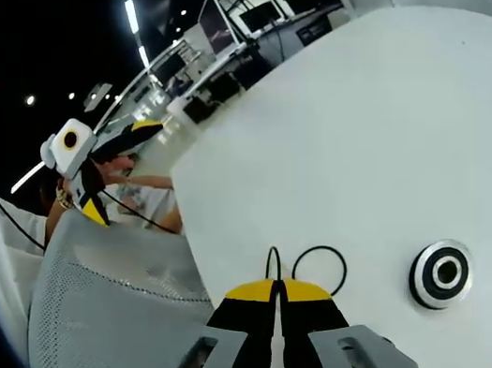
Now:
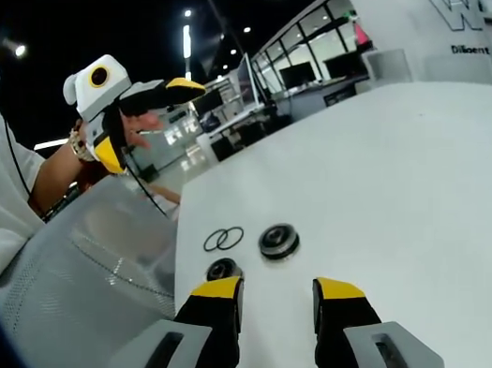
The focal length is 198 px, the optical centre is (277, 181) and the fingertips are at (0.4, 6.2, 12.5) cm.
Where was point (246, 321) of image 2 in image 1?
out of view
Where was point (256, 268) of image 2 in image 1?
[422, 332]
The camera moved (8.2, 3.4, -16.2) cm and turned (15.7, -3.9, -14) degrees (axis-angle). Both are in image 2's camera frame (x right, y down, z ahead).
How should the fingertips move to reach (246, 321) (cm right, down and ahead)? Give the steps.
In image 1: out of view, so can't triangulate
Estimated depth ≈ 14.0 cm
Right of the camera ≈ -2.7 cm
Down from the camera ≈ 12.2 cm
From the fingertips = (right, down, depth) - fingertips = (-2.7, 12.2, 14.0) - (0.4, 6.2, 12.5) = (-3.1, 6.0, 1.5) cm
Would the fingertips close on that exact spot? no
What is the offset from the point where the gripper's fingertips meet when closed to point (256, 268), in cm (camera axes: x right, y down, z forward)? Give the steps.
In image 1: (422, 332)
Lens distortion: too large to triangulate
Estimated depth ≈ 19.6 cm
Right of the camera ≈ -2.3 cm
Down from the camera ≈ 9.2 cm
From the fingertips = (right, down, depth) - fingertips = (-2.3, 9.2, 19.6) - (0.4, 6.2, 12.5) = (-2.7, 3.0, 7.1) cm
Would the fingertips close on that exact spot? no
